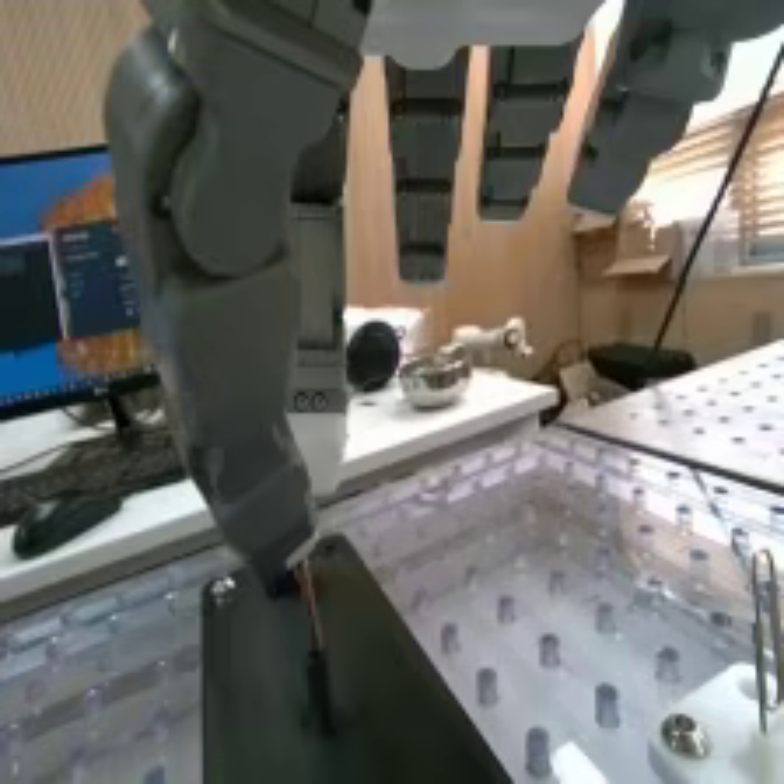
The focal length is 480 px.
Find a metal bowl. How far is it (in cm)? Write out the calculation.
Position in the image: (439, 379)
Opposite edges: (403, 390), (469, 368)
Span in pixels = sqrt((469 - 403)**2 + (390 - 368)**2) = 70 px
Actual span ~ 11.0 cm
Depth = focal length * actual span / span in pixels = 480 * 11.0 / 70 = 75.4 cm
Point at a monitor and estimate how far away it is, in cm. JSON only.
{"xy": [68, 306], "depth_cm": 81.2}
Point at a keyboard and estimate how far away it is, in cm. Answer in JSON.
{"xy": [148, 460], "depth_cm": 70.1}
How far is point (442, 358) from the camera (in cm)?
78.2
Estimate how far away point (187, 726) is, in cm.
15.9
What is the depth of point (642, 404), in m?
0.369
